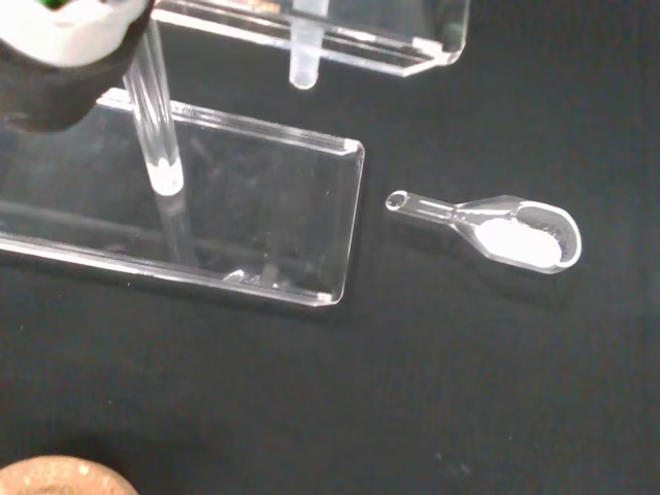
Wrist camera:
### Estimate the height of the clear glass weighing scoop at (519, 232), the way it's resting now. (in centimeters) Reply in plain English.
I'd say 2.1 cm.

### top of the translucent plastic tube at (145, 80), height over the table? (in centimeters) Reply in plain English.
It reaches 12.0 cm.

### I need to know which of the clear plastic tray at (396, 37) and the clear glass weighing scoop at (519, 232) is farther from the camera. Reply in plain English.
The clear glass weighing scoop is more distant.

